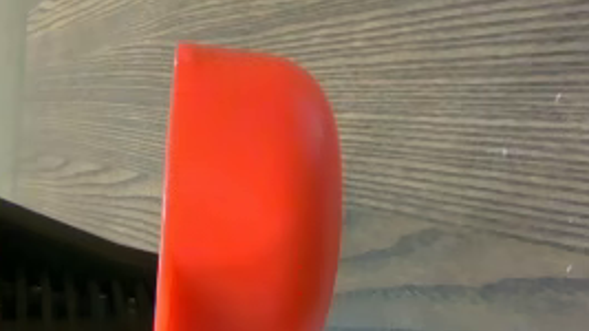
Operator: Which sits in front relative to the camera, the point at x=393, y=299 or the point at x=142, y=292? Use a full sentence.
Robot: Of the two, the point at x=393, y=299 and the point at x=142, y=292, the one nearest the camera is the point at x=142, y=292.
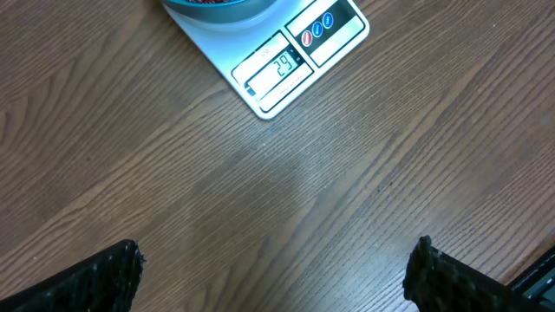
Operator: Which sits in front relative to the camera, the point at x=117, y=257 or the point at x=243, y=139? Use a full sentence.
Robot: Of the two, the point at x=117, y=257 and the point at x=243, y=139, the one nearest the camera is the point at x=117, y=257.
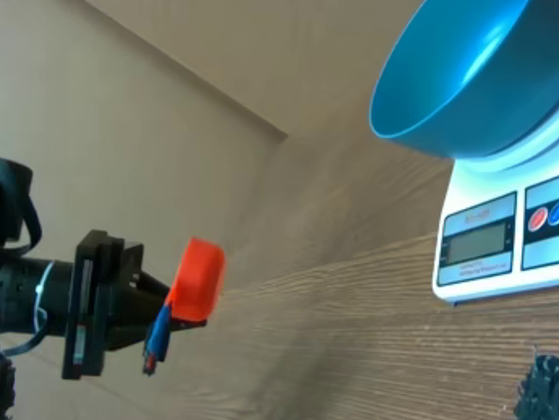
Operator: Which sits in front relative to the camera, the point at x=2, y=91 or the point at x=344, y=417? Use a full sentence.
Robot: Of the two, the point at x=2, y=91 and the point at x=344, y=417, the one nearest the camera is the point at x=344, y=417.
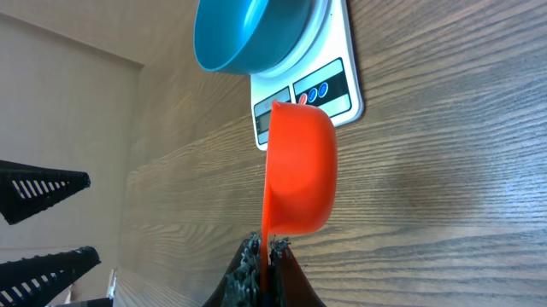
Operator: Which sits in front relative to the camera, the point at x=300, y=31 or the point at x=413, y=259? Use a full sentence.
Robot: Of the two, the point at x=300, y=31 and the point at x=413, y=259, the one nearest the camera is the point at x=413, y=259.
